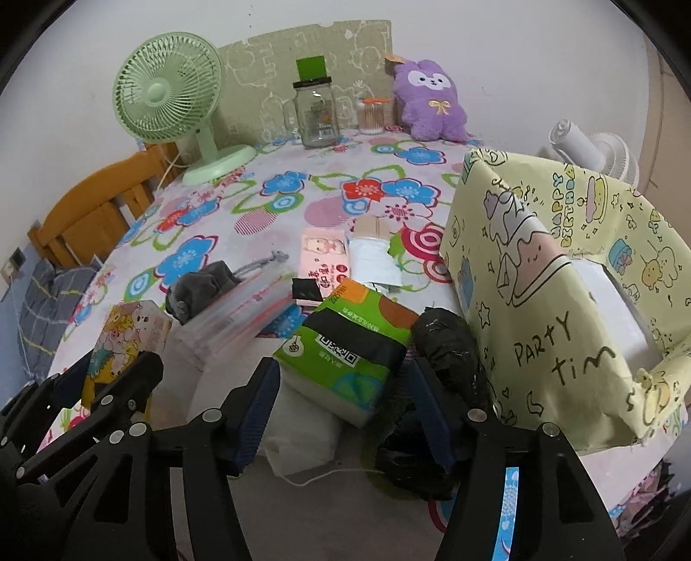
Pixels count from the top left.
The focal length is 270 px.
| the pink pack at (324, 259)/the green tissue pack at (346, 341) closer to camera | green tissue pack |
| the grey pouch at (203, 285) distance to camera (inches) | 6.4 |
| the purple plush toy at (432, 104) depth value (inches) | 15.3 |
